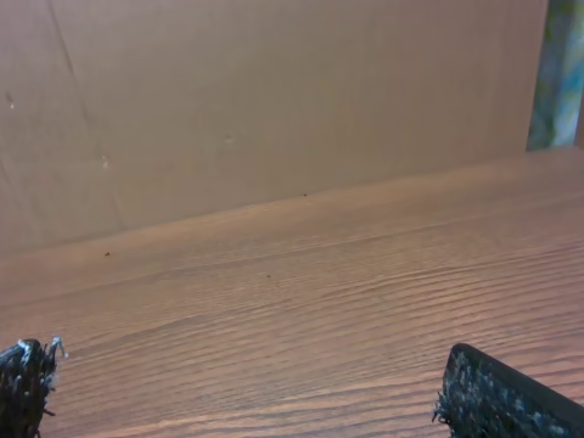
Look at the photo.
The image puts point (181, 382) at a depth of 327mm.
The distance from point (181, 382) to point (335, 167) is 413mm.
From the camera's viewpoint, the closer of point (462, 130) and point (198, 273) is point (198, 273).
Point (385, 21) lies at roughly 558mm from the camera.
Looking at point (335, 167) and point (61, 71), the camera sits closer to point (61, 71).
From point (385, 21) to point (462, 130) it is 212mm.
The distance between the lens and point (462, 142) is 653mm.
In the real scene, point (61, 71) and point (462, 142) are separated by 610mm, point to point.
